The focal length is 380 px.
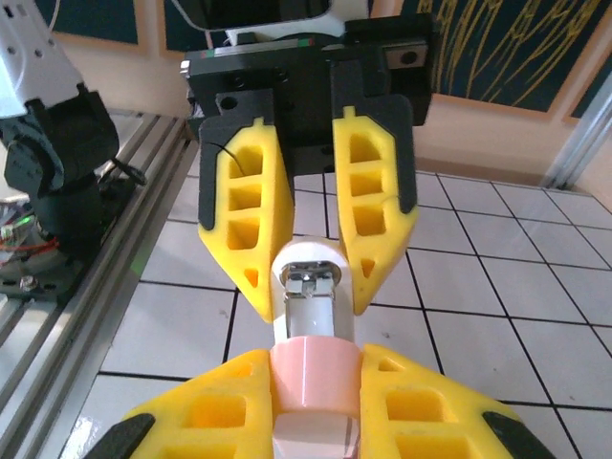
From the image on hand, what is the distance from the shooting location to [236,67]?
131 millimetres

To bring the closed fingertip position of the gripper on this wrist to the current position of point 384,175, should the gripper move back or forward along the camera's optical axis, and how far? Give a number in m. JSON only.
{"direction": "forward", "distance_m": 0.029}

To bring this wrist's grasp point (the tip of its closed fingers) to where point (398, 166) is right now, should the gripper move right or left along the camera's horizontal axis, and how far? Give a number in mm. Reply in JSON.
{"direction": "right", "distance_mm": 28}

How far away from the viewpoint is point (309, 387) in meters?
0.08

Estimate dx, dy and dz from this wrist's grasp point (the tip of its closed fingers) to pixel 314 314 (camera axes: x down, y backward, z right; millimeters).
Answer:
(-14, -4, 0)

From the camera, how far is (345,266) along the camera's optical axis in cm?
11.7

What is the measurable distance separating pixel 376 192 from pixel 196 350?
262 mm

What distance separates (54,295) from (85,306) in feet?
0.09

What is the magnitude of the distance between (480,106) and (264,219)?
2.170 feet

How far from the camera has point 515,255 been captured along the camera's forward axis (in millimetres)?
508

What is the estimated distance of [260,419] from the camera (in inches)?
2.51

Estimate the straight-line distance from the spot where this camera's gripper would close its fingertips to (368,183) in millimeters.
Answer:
63

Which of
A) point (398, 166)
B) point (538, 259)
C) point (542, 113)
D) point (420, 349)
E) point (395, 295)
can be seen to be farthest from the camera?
point (542, 113)

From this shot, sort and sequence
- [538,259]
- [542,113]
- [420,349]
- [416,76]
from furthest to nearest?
[542,113] → [538,259] → [420,349] → [416,76]

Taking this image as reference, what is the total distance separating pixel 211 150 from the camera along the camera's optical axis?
12.9 cm

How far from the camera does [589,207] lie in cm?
64.5

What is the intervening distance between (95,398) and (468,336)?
0.35 meters

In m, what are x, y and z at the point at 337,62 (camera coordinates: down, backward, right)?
(-0.059, -0.129, 0.011)

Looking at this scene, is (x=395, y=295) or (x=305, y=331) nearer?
(x=305, y=331)

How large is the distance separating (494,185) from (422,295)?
33.8 cm

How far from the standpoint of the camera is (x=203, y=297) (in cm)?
37.4

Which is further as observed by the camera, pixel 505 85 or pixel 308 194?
pixel 505 85

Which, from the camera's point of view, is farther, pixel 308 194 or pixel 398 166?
pixel 308 194

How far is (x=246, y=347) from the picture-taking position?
34.0cm

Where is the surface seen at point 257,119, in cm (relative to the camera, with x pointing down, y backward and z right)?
(-3.9, -13.0, -1.6)

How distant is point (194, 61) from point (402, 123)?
0.08 meters

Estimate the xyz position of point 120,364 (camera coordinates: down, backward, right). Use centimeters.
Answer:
(10.8, -31.0, -15.3)
